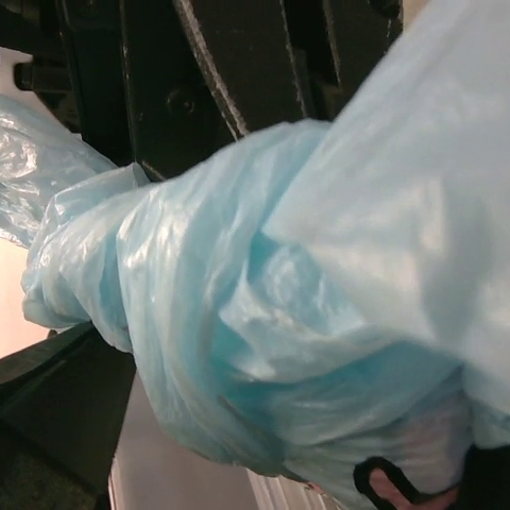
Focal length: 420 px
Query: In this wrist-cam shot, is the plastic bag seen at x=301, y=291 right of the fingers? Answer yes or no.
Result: yes
